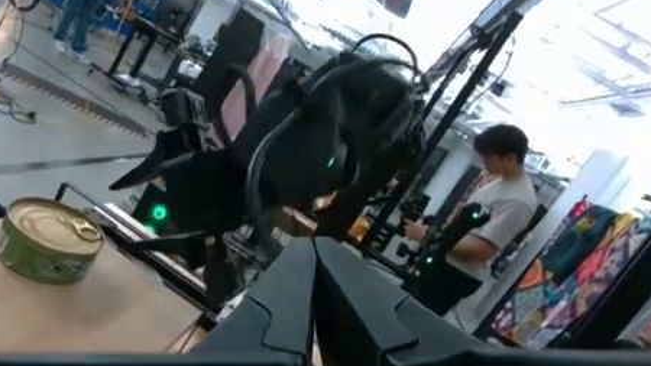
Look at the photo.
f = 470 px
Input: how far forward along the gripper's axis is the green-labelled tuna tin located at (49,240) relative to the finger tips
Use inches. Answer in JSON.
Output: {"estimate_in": 10.0}
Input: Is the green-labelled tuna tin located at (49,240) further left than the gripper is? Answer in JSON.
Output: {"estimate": true}
